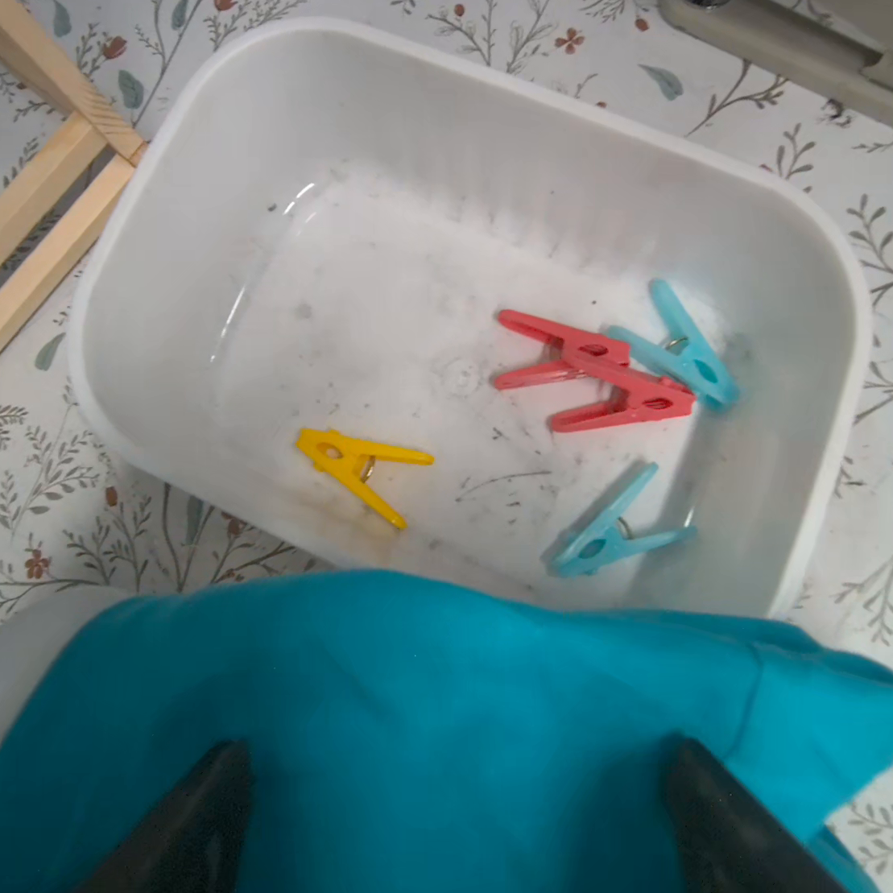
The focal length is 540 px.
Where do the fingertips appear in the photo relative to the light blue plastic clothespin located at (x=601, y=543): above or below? Below.
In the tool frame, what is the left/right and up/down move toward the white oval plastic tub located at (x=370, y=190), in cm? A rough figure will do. Left by 4 centimeters, up by 8 centimeters.
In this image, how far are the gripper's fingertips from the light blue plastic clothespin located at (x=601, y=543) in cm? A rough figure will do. 13 centimeters.
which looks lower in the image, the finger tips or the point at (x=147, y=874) The point at (x=147, y=874).
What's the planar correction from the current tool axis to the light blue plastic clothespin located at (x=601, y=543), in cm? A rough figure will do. Right by 6 centimeters, down by 4 centimeters.
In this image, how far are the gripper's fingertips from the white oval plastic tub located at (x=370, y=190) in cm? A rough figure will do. 24 centimeters.
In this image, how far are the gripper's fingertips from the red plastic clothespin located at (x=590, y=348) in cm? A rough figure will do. 17 centimeters.
